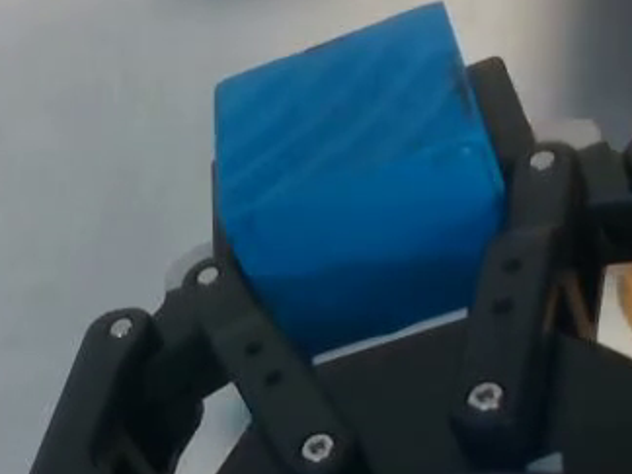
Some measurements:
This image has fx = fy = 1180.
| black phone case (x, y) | no black phone case in this image |
| can see the blue cube | yes |
| point (x=393, y=307) z distance from camera | 7 inches |
